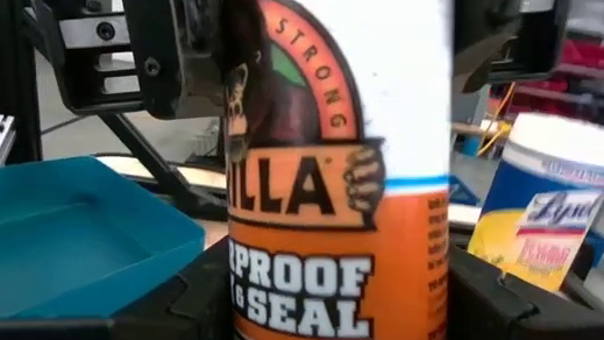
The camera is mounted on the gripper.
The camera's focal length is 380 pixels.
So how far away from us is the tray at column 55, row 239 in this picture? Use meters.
0.410
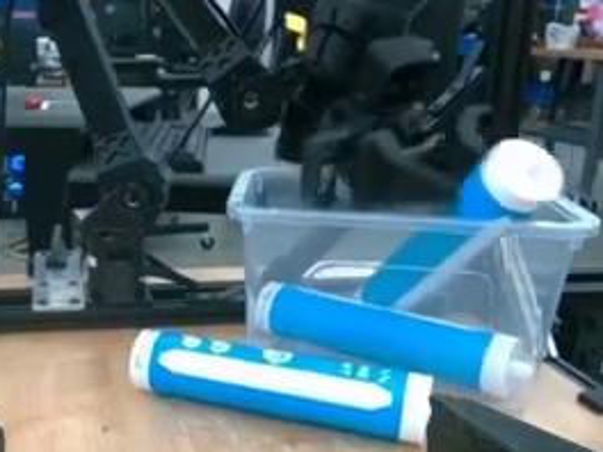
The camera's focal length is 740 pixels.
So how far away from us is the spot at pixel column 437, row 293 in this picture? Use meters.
0.588
